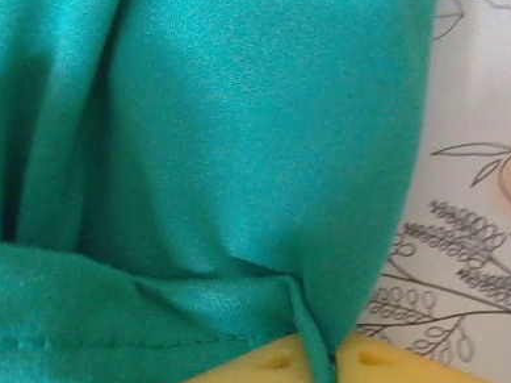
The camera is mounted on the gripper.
(1) my fingertips and the teal t-shirt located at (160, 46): how far apart? Report lengths in centimetres.
Solution: 6.6
